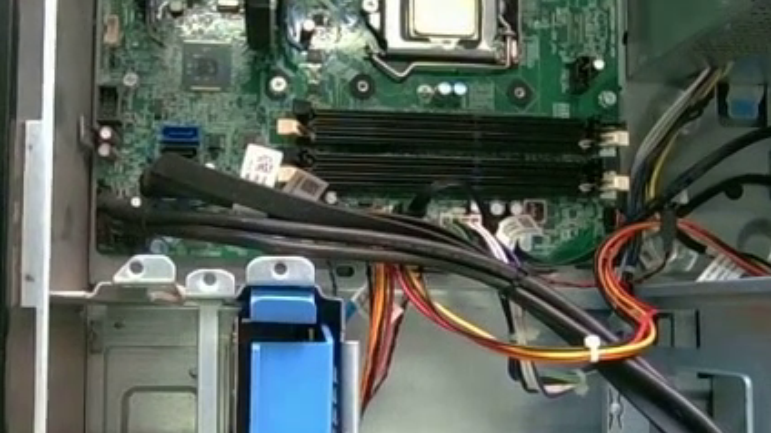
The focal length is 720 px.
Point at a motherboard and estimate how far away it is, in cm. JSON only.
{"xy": [348, 19], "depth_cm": 33.2}
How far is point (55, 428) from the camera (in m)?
0.269
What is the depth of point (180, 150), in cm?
31.8
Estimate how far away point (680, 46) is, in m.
0.315
